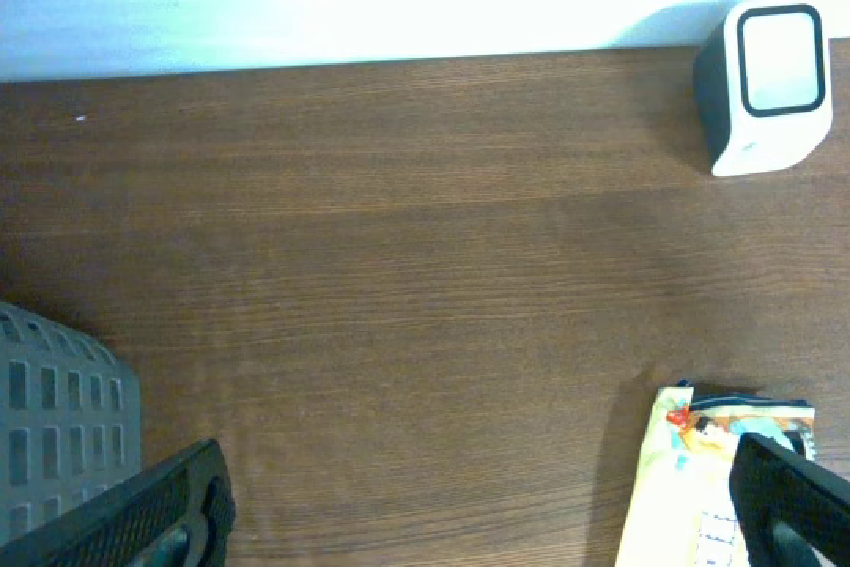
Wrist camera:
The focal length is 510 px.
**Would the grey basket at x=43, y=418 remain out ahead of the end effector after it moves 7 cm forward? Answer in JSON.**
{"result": true}

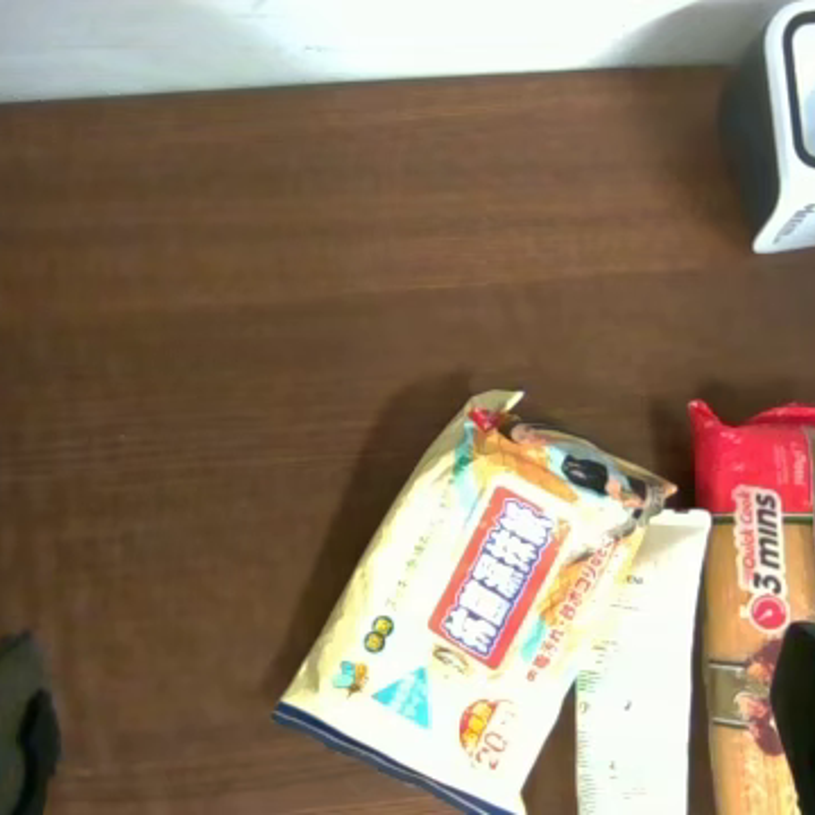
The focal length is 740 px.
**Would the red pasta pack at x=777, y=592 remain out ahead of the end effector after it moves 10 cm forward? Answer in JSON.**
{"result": true}

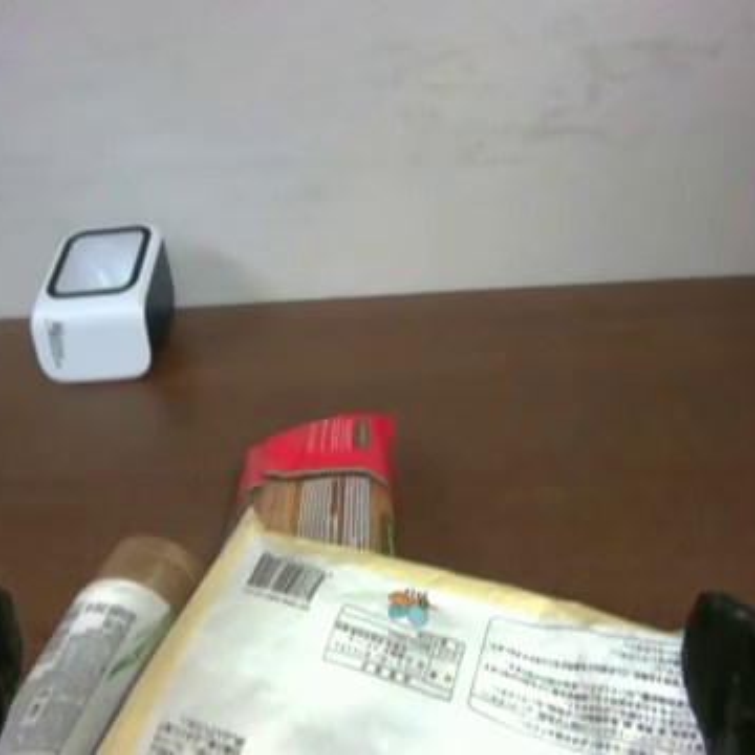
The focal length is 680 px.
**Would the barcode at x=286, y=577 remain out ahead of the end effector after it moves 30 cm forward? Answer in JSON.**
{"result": false}

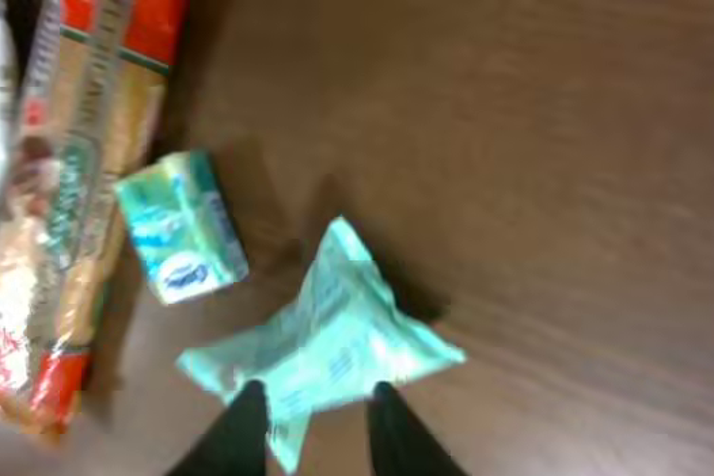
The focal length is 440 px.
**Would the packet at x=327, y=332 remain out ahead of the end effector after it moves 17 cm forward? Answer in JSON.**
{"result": false}

